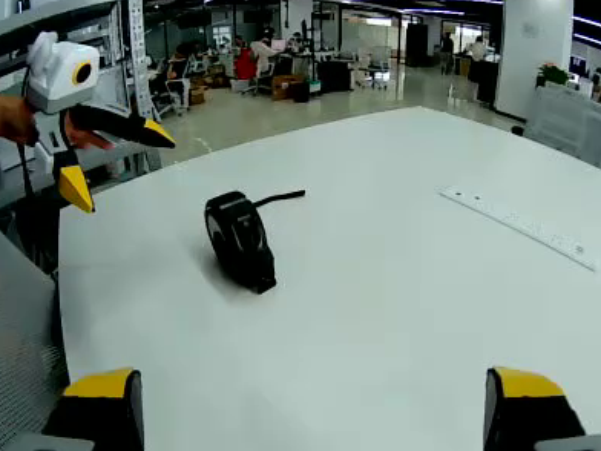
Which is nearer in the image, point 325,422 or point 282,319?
point 325,422

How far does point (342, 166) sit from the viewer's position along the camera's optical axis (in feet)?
1.989

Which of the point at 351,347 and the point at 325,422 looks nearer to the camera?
the point at 325,422

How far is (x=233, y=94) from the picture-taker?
486.3cm

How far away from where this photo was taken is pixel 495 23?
4.174 meters

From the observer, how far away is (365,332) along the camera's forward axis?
285mm

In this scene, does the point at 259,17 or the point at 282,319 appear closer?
the point at 282,319

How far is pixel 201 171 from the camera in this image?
0.614 metres

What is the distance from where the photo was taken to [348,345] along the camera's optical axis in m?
0.274

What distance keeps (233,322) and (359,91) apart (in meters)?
5.217

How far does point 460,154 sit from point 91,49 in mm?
722

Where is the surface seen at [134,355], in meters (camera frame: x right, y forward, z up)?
(-0.160, 0.263, -0.123)

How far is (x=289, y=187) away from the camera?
535 millimetres

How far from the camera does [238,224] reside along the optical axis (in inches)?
12.43

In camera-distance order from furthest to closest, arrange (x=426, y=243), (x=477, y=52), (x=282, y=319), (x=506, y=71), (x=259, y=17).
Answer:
(x=259, y=17)
(x=477, y=52)
(x=506, y=71)
(x=426, y=243)
(x=282, y=319)

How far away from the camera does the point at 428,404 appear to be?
215mm

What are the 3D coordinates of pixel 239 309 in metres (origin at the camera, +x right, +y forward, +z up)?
(-0.061, 0.317, -0.084)

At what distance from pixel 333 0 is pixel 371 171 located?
6.022 m

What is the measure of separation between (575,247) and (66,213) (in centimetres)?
87.6

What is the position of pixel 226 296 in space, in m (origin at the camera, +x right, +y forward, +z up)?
(-0.079, 0.331, -0.075)

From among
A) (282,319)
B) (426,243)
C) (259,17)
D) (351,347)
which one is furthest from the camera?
(259,17)

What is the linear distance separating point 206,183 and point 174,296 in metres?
0.284

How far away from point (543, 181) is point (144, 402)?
2.525 ft
